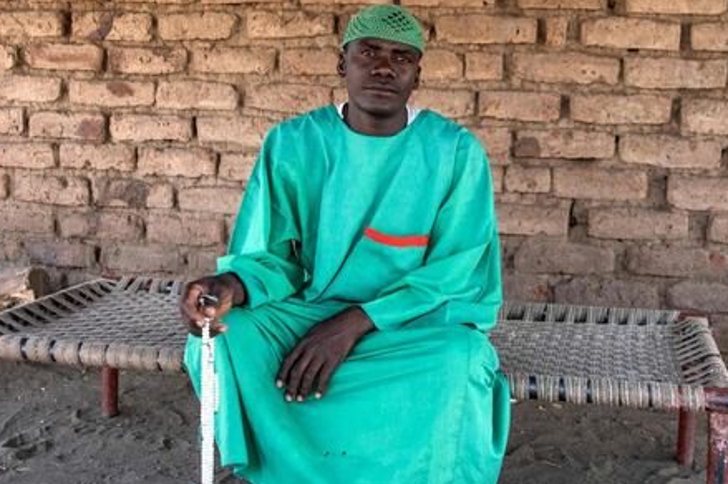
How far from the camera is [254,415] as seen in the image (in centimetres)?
262

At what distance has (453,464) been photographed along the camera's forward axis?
256 centimetres

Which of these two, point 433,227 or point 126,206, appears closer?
point 433,227

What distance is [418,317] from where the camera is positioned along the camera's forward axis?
8.84 feet

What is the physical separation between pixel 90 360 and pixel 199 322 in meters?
0.60

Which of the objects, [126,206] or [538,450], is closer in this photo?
[538,450]

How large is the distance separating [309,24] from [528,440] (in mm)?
1821

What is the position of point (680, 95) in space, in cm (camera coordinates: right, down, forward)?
(120, -56, 342)

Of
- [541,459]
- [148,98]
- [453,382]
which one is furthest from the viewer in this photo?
[148,98]

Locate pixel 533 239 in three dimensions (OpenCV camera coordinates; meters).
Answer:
(0.67, -0.01, 3.65)

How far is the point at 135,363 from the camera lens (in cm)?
290

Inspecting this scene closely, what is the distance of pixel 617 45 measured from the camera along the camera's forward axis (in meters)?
3.42

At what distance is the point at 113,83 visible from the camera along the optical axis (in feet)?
13.1

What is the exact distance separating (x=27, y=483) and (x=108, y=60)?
1.74 metres

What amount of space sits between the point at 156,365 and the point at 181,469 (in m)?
0.55

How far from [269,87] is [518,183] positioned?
3.56 feet

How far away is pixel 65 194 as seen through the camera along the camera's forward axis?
4.14 meters

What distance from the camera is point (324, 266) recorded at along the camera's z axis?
2.80 meters

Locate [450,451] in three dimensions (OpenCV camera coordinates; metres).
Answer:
(0.24, 0.56, 2.54)

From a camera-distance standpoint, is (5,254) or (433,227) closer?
(433,227)

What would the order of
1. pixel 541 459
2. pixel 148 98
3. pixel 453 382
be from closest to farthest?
pixel 453 382
pixel 541 459
pixel 148 98

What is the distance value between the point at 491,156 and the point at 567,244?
0.46m

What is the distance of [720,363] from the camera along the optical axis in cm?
273
